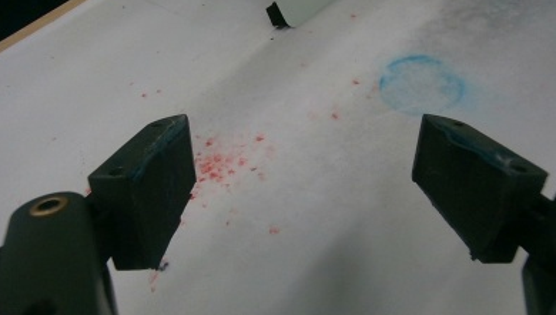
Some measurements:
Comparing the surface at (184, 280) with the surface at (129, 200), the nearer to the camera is the surface at (129, 200).
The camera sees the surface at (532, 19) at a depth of 18 centimeters.
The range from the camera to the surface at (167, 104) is 23 centimeters.
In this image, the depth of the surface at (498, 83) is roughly 17 centimeters.
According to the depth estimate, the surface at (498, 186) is 7 centimeters from the camera.
